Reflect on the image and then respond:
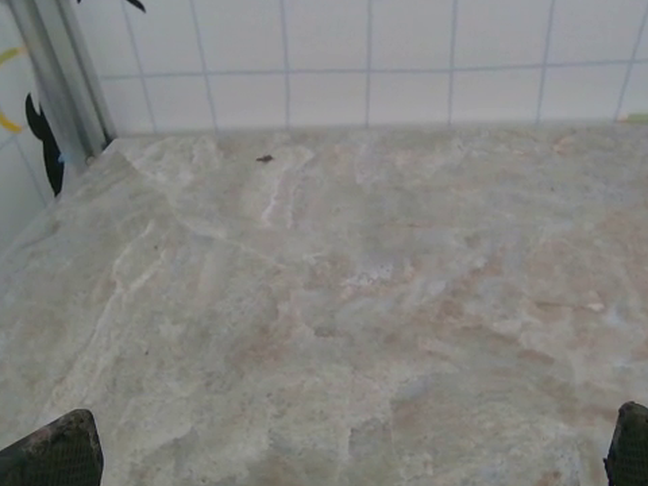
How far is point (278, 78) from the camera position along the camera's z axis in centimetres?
48.0

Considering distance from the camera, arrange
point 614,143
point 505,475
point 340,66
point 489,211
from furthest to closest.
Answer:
1. point 340,66
2. point 614,143
3. point 489,211
4. point 505,475

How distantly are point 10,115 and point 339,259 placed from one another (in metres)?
0.308

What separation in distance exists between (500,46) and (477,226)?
0.646ft

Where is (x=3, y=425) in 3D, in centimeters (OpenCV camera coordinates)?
(-14.7, 8.4, 24.4)

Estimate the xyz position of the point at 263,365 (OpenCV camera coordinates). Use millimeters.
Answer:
(-29, 60, 259)

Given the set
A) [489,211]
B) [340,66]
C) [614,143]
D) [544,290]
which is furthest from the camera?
[340,66]

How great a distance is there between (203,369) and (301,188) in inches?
6.62

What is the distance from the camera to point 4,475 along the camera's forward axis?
71 mm

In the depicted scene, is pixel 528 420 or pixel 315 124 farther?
pixel 315 124

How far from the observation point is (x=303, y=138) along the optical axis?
0.451m

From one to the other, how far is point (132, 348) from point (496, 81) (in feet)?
1.204

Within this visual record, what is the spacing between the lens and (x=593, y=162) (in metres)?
0.381

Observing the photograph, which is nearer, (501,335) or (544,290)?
(501,335)

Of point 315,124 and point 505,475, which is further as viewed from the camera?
point 315,124

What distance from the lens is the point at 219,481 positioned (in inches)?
8.36

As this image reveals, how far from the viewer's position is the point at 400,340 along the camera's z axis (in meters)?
0.263

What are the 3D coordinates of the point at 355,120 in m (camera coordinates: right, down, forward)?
(0.030, -0.114, 0.496)

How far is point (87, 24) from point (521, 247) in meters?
0.408

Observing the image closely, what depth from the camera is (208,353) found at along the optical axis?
269mm

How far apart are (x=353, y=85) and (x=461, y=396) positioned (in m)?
0.322

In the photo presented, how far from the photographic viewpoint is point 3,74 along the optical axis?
42.9 centimetres

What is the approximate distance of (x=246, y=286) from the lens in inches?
12.05
